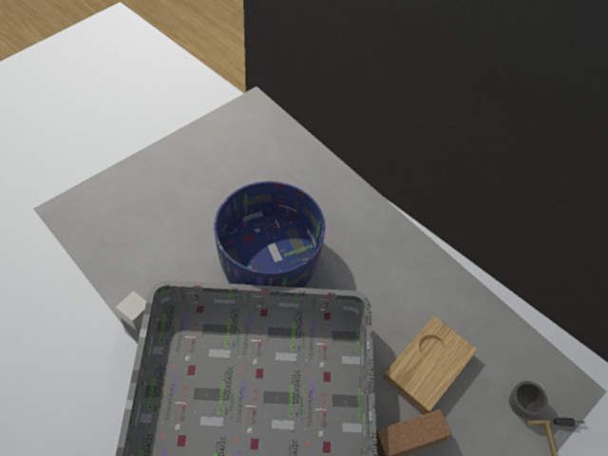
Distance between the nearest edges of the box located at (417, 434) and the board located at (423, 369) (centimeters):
0.4cm
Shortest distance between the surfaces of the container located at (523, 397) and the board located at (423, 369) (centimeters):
5.8cm
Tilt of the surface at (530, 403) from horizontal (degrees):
1°
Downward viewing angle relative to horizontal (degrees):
56°
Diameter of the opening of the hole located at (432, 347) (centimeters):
3.3cm
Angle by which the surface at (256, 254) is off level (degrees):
0°
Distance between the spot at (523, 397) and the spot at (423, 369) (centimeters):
12.6cm
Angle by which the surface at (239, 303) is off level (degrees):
89°
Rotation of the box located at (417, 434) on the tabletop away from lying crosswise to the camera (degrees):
18°
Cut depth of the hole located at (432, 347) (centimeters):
0.4cm
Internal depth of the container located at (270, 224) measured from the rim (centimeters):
7.2cm
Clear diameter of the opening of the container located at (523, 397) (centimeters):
3.3cm
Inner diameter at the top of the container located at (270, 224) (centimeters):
13.3cm
